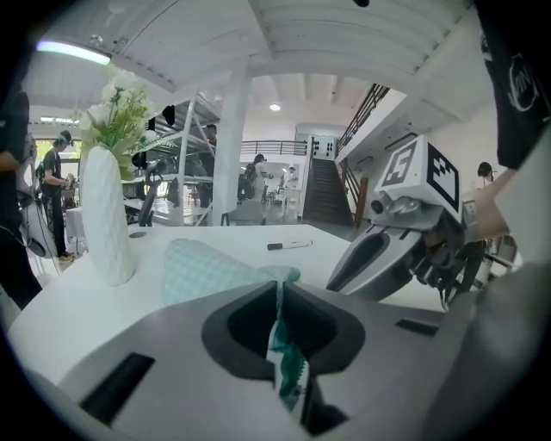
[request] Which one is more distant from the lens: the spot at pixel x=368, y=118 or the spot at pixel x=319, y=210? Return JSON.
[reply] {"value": "spot at pixel x=319, y=210"}
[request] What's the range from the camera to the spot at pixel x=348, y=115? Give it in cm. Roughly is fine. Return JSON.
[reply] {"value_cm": 549}
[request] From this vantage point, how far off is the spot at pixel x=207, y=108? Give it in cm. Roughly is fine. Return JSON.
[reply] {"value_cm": 115}
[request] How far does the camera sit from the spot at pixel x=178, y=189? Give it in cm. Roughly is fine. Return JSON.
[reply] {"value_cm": 106}
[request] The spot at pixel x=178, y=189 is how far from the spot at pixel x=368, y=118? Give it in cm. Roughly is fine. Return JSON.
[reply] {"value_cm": 394}
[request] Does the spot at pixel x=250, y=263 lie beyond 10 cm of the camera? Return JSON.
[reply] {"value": true}
